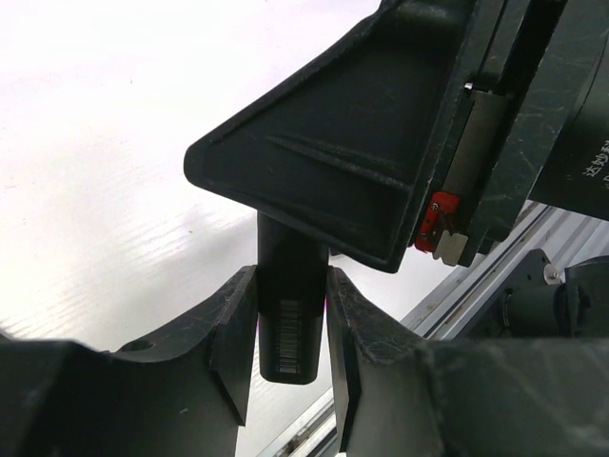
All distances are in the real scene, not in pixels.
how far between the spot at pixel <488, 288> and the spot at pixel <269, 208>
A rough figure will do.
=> Looks like 0.36 meters.
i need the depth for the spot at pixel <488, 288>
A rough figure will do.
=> Depth: 0.40 meters.
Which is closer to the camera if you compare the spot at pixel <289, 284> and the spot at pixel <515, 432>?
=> The nearer one is the spot at pixel <515, 432>.
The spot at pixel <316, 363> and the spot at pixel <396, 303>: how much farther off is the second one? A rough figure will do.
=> Looks like 0.19 meters.
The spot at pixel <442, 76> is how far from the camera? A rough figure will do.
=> It's 0.09 meters away.
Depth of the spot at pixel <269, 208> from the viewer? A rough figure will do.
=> Its depth is about 0.12 meters.
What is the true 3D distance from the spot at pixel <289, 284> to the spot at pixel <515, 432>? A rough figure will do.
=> About 0.11 meters.
